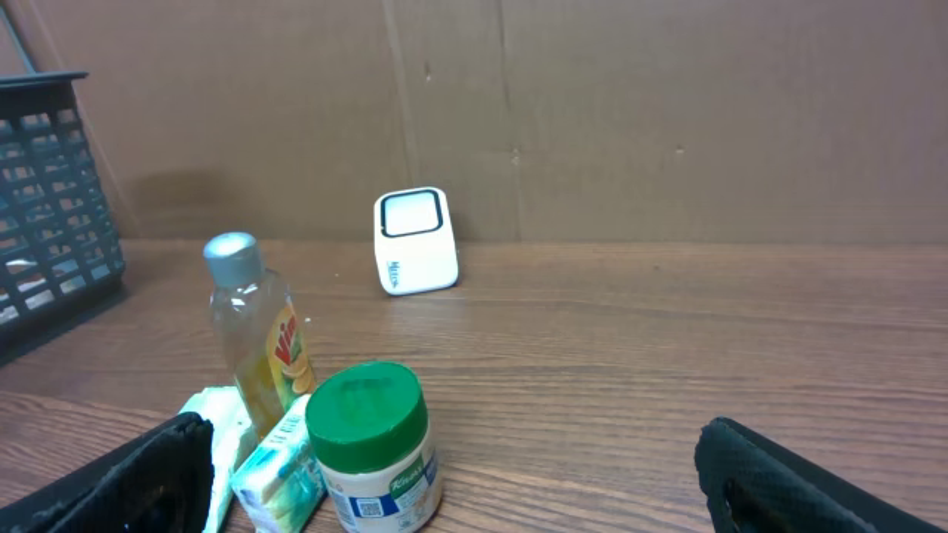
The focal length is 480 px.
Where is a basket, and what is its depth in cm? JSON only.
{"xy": [61, 253], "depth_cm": 55.3}
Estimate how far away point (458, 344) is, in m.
0.454
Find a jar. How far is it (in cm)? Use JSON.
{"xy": [366, 409], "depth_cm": 26.3}
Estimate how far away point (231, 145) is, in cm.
74.4
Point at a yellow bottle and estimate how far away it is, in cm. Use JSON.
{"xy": [255, 320], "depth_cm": 30.5}
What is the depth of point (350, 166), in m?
0.692
